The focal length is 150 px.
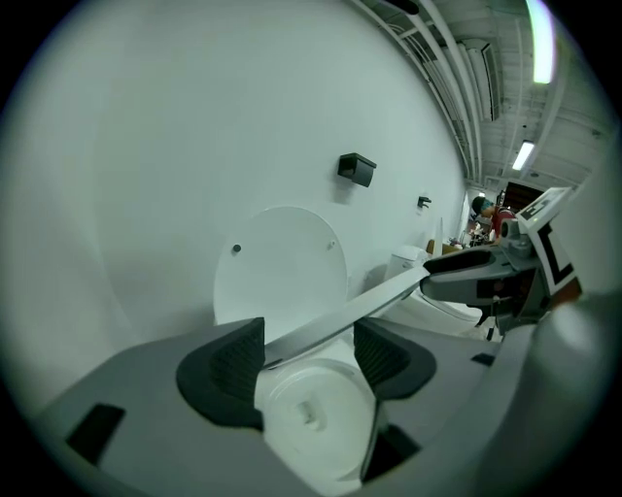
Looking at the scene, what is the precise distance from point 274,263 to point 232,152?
421 millimetres

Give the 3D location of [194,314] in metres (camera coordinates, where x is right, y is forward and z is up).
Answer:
(-0.513, 0.528, -0.307)

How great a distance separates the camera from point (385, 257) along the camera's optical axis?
3.854 ft

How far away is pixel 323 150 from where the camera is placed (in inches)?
23.25

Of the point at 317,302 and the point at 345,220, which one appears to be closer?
the point at 317,302

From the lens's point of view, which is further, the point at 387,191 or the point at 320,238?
the point at 387,191

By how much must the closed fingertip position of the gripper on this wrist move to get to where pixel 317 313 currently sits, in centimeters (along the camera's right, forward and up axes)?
(1.7, 30.1, -14.2)

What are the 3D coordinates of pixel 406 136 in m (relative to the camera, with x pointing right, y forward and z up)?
(0.765, 0.853, 0.868)

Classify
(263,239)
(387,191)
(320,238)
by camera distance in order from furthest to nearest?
(387,191) → (320,238) → (263,239)

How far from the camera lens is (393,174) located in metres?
0.894

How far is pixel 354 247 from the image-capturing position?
0.907m

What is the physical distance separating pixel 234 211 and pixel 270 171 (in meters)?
0.204

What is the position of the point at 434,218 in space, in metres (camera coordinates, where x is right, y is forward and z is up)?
(1.779, 1.674, 0.401)

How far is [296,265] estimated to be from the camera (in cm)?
36.3

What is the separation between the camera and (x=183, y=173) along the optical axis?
14.31 inches

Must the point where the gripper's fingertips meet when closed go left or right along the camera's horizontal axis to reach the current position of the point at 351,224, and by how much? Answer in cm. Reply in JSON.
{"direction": "right", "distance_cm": 24.1}

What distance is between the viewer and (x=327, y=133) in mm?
567

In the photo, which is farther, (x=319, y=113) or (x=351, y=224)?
(x=351, y=224)

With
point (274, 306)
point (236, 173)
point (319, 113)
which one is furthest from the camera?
point (319, 113)

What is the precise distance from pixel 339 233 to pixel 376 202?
35.9 centimetres

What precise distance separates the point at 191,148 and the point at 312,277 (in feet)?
1.862

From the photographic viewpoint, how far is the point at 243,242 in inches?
11.16

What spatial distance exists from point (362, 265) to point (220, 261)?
0.948 metres

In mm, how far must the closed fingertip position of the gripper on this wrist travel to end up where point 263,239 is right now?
235

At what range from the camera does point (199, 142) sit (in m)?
0.354

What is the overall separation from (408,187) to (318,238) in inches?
46.03

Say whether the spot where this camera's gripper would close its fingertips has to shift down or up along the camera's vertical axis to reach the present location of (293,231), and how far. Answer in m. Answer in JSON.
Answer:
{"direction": "up", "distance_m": 0.091}
